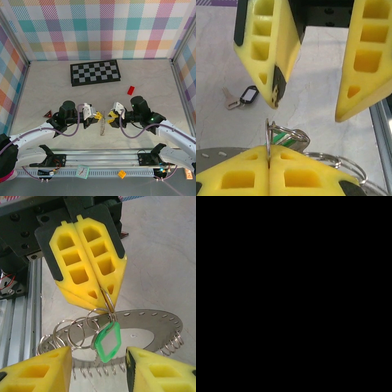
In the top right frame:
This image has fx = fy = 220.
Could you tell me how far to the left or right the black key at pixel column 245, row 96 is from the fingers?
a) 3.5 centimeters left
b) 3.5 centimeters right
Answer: a
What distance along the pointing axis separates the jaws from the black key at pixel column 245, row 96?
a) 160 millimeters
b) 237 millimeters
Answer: b
